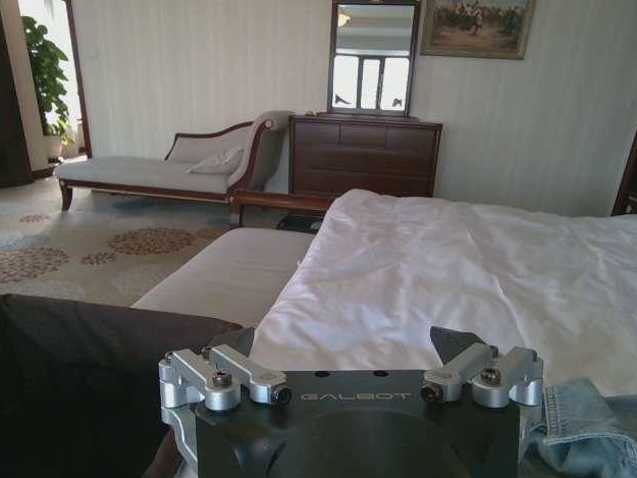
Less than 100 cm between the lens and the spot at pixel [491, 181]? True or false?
false
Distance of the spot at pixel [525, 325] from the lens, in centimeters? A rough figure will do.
Around 72 cm.
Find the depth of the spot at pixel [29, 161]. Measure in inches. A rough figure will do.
Maybe 168 in.
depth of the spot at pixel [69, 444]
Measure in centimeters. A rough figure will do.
Close to 63 cm.
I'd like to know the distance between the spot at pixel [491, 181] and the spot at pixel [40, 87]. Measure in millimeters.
Best guess: 5101 mm.
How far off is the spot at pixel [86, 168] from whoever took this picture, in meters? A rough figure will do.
Around 3.28 m.
